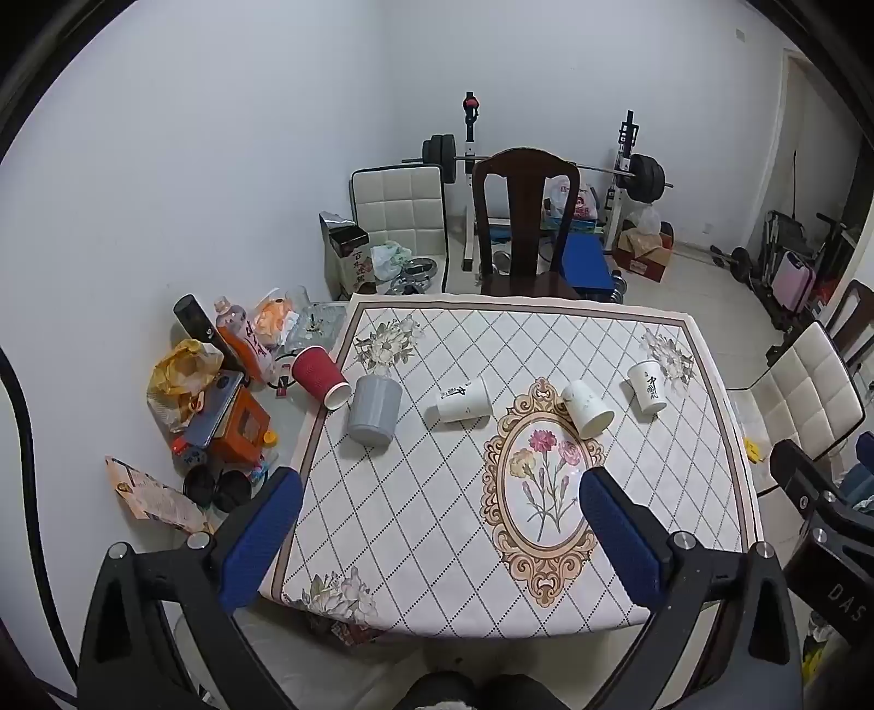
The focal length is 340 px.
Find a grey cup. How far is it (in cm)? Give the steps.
Pixel: (375, 410)
Edge pixels: (367, 445), (382, 375)
Apparent size = √((382 − 367)² + (445 − 375)²) = 72 px
Real size ≈ 12.2 cm
Depth = focal length × real size ÷ apparent size = 340 × 12.2 ÷ 72 = 57.6 cm
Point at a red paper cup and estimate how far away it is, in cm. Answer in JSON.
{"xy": [318, 376], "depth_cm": 59.5}
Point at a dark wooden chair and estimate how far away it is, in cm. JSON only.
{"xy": [524, 218], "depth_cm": 119.7}
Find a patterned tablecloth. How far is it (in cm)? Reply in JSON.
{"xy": [437, 518], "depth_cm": 48.8}
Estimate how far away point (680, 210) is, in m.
1.965
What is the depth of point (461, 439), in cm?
57.3
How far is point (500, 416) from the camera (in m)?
0.595
